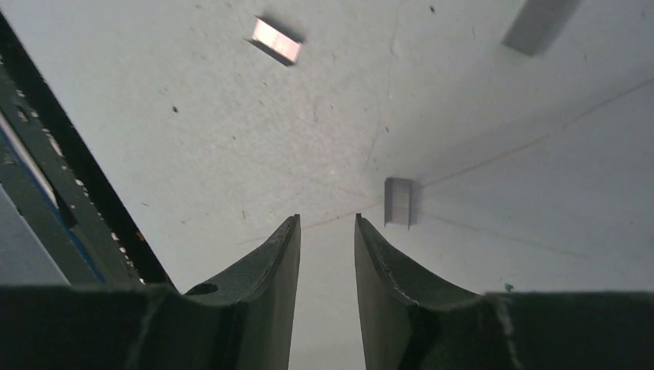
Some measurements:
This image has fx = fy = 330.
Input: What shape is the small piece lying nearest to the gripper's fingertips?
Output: It is a small, narrow rectangle.
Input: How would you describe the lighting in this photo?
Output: The lighting is dim and uneven, with soft shadows across the surface.
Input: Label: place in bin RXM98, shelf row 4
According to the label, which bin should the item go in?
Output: Bin RXM98
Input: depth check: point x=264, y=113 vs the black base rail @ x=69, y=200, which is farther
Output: black base rail @ x=69, y=200
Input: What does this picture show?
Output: Two dark gripper fingers point toward a pale, speckled and scuffed surface with a few small metallic-looking pieces on it, and a dark strip runs along the left side.
